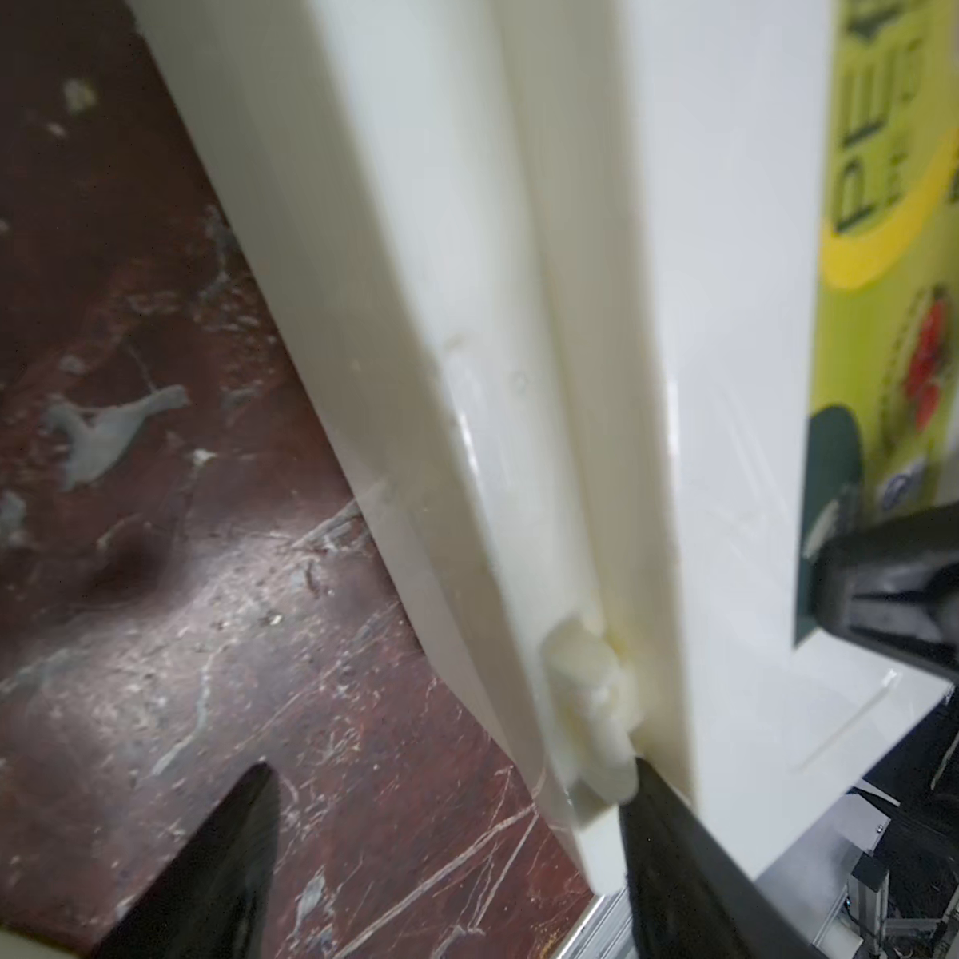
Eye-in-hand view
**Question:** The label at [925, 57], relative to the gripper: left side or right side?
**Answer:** Confirmed: right.

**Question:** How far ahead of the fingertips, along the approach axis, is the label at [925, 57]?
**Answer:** Something like 0.5 in.

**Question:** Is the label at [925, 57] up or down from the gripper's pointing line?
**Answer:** It's up in the gripper's frame.

